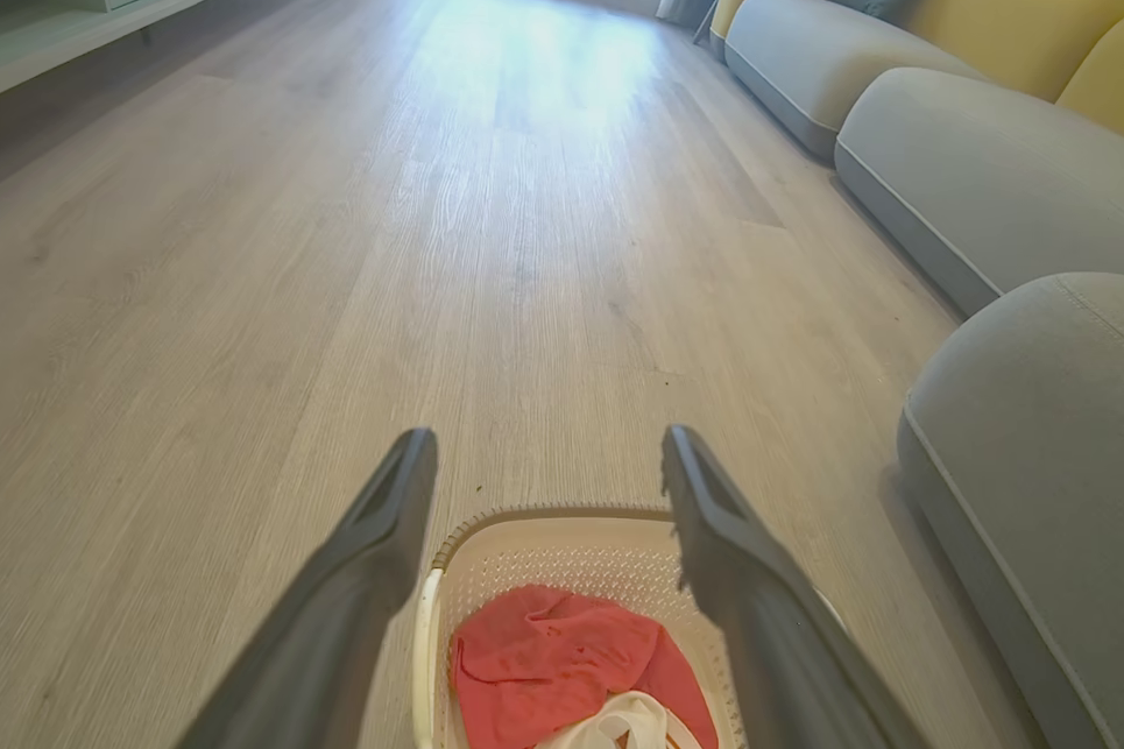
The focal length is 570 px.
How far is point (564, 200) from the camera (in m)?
1.274
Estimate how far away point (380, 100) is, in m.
1.508
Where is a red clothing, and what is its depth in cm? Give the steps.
Pixel: (556, 650)
Edge pixels: (463, 718), (683, 657)
Apparent size = √((683 - 463)² + (718 - 657)²) = 228 px
Actual size ≈ 19.2 cm
Depth = focal length · actual size / apparent size = 570 · 19.2 / 228 = 48.0 cm
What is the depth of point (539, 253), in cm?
108.0
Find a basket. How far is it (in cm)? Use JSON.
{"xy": [598, 551], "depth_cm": 50.2}
